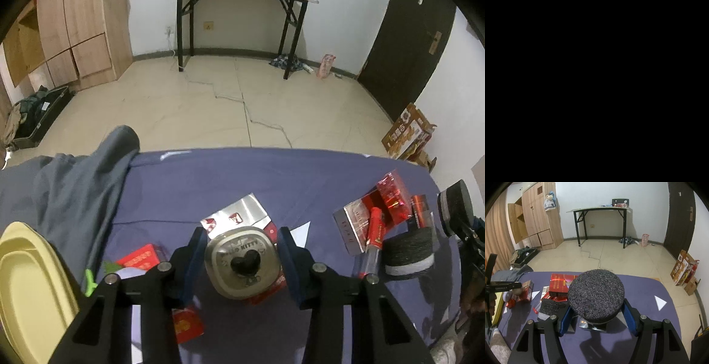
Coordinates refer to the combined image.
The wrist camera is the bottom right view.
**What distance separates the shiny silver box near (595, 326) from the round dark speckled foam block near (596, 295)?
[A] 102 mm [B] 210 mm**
A

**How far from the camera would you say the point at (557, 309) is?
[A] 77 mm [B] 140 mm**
B

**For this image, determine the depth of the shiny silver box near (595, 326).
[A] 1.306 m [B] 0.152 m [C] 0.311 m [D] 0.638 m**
B

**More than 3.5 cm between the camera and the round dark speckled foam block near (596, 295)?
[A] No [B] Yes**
B

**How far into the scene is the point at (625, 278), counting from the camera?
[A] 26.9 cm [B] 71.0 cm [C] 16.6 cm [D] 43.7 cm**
A

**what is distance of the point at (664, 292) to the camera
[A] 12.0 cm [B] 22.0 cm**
B

